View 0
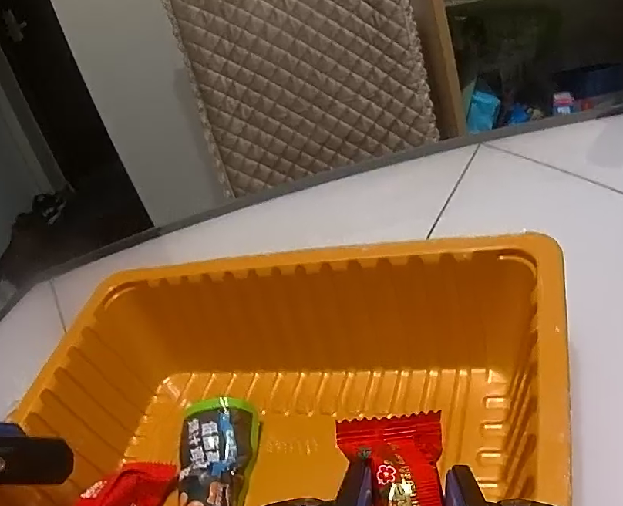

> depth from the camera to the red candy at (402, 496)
About 12.9 cm.
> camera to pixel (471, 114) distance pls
About 97.7 cm.
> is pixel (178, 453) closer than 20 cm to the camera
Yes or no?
No.
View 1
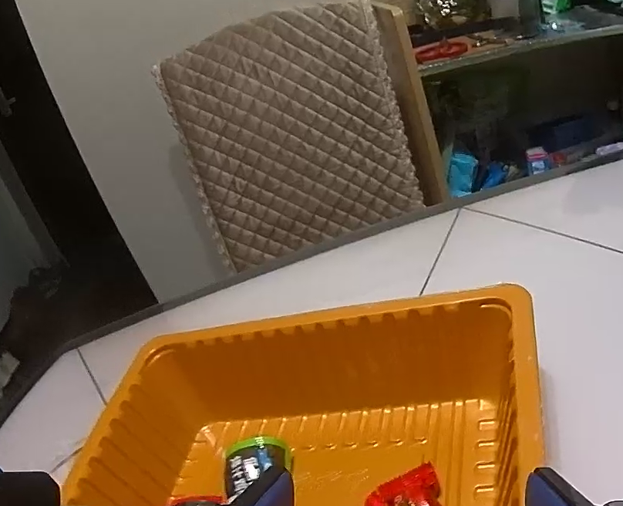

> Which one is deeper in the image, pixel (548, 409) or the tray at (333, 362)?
The tray at (333, 362).
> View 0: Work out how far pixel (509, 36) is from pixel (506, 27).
About 2.3 cm.
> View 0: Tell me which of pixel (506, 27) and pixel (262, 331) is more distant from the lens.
Pixel (506, 27).
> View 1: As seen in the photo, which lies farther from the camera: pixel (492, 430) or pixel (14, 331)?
Pixel (14, 331).
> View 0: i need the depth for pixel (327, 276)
About 29.7 cm.
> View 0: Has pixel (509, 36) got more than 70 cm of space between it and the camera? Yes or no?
Yes.
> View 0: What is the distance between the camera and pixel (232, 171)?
About 113.0 cm.
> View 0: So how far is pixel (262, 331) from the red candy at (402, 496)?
About 20.5 cm.
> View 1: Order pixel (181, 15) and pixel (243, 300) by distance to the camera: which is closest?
Pixel (243, 300).
